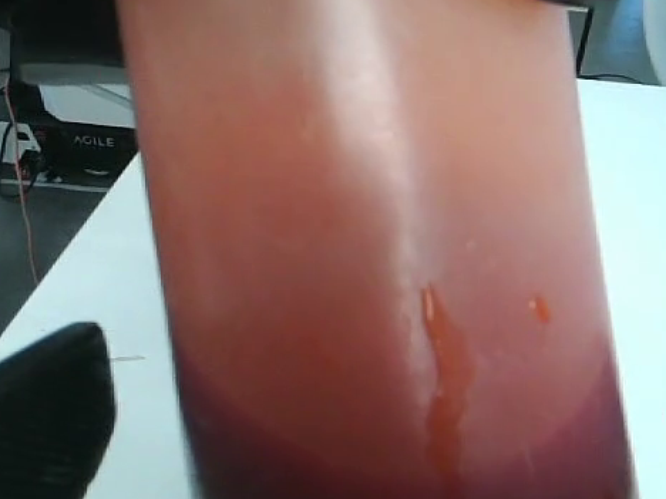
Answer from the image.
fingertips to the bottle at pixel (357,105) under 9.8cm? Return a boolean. true
